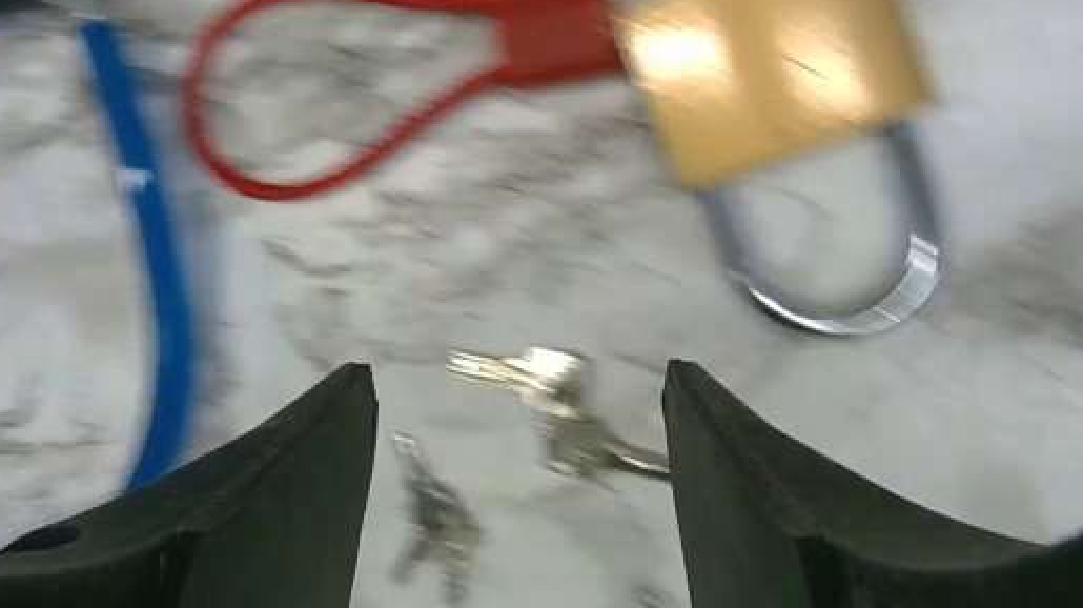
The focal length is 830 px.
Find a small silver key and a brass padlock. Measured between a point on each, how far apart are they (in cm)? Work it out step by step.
Small silver key: pixel (446, 533), depth ≈ 25.7 cm
Brass padlock: pixel (772, 59), depth ≈ 20.3 cm
Gap across the image ≈ 15.9 cm
Depth gap = 25.7 − 20.3 = 5.4 cm
Distance = √(gap across the image² + depth gap²) = √(15.9² + 5.4²) = 16.8 cm
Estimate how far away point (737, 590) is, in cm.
8.4
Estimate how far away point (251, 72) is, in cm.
25.5
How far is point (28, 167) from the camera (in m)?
0.277
